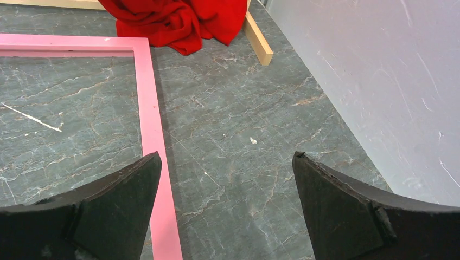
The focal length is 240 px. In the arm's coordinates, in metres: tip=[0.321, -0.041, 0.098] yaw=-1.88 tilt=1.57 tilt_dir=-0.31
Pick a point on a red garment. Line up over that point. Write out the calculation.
Red garment: at (174, 21)
Going straight down, the gripper lands at: (206, 207)
Gap right in the picture ≈ -0.065 m
Gap up in the picture ≈ 0.237 m
Picture right, in the arm's axes = (cos(yaw), sin(yaw)) = (cos(-1.88), sin(-1.88)) = (-0.304, -0.953)
Picture up, in the arm's axes = (-sin(yaw), cos(yaw)) = (0.953, -0.304)
Move = gap right × picture right + gap up × picture up = -0.065 × (-0.304, -0.953) + 0.237 × (0.953, -0.304) = (0.246, -0.010) m
Goal = tip + move = (0.321, -0.041) + (0.246, -0.010) = (0.567, -0.051) m
Distance to move = √(0.246² + (-0.010)²) = 0.246 m
Lined up to begin with (within 0.02 m)? 0.246 ≥ 0.02, so no
